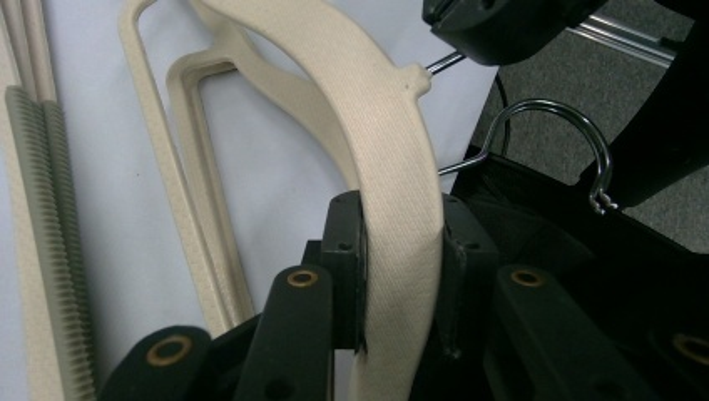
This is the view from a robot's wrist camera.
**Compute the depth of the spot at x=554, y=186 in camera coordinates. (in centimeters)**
Roughly 30.9 cm.

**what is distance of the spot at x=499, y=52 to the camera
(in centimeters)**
The depth is 7.6 cm.

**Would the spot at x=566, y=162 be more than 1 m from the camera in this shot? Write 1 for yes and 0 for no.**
0

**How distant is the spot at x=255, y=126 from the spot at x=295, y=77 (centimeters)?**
Around 2.4 cm.

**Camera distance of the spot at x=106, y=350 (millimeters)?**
Maybe 116 mm.

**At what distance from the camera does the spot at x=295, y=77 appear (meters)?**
Somewhere near 0.140 m.

